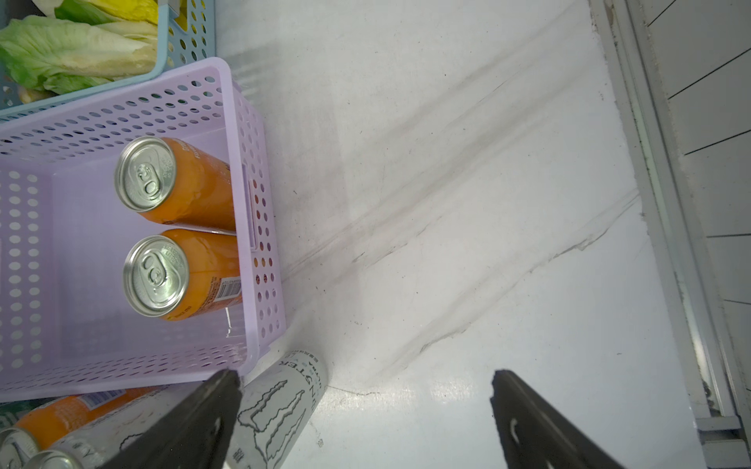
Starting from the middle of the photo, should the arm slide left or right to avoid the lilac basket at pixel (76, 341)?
right
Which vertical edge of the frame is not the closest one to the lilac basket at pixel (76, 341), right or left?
right
